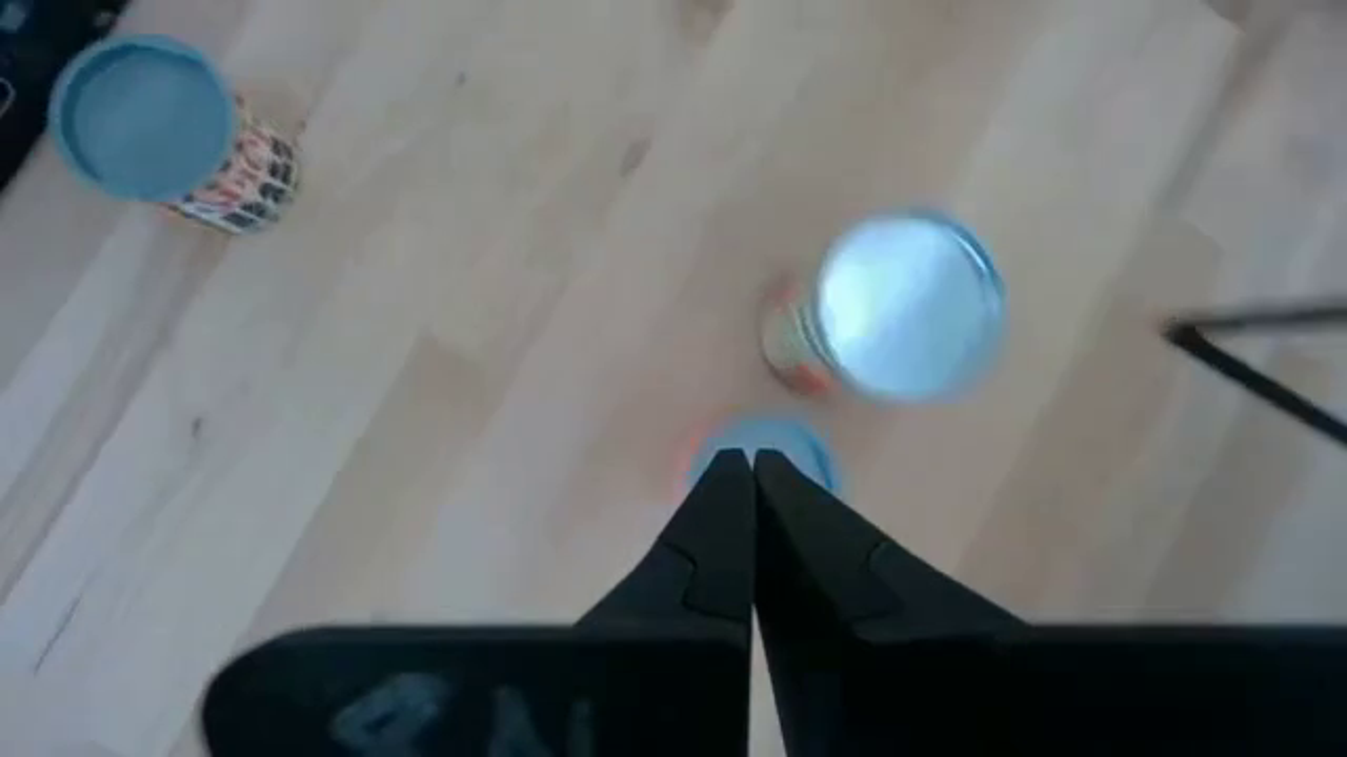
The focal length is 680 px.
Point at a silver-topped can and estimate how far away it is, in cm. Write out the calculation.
Pixel: (906, 305)
Edge pixels: (882, 215), (882, 402)
Size in pixels = 402 − 215 = 187 px
True size ≈ 6.4 cm
Depth = focal length × true size ÷ size in pixels = 680 × 6.4 ÷ 187 = 23.3 cm
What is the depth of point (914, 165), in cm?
33.7
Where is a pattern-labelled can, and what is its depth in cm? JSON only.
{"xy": [146, 127], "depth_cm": 25.6}
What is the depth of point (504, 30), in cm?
32.1
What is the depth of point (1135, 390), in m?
0.343
